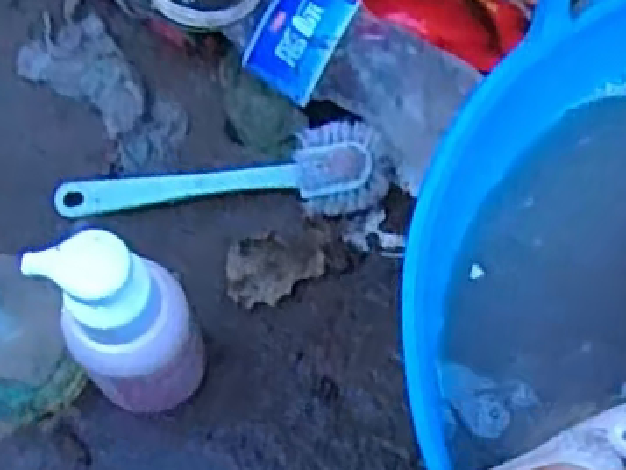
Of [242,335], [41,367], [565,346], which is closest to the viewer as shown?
[565,346]

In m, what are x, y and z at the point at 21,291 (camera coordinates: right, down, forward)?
(-0.162, 0.032, 0.547)

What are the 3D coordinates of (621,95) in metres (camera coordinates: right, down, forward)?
(0.165, -0.074, 0.533)

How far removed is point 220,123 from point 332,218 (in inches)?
4.22

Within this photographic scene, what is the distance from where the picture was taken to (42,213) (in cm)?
65.8

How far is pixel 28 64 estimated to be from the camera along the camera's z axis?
71.0cm

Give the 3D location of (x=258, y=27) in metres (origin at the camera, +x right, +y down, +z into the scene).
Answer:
(-0.034, -0.129, 0.632)

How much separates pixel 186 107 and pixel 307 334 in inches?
7.32

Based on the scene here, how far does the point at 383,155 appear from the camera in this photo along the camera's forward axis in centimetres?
62.2

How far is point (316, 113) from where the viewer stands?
2.178ft

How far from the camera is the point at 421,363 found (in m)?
0.410

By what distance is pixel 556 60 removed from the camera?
0.483 metres

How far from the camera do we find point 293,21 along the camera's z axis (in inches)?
24.63

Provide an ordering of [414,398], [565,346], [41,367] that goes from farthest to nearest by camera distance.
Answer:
1. [41,367]
2. [565,346]
3. [414,398]

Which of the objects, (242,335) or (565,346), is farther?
(242,335)

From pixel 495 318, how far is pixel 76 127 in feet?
1.127

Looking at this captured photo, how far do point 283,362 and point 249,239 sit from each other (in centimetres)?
8.0

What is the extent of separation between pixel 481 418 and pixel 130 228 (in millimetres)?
282

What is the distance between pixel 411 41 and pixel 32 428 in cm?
33.7

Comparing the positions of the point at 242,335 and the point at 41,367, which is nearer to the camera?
the point at 41,367

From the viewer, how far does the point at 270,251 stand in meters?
0.619

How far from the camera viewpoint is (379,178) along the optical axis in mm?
623
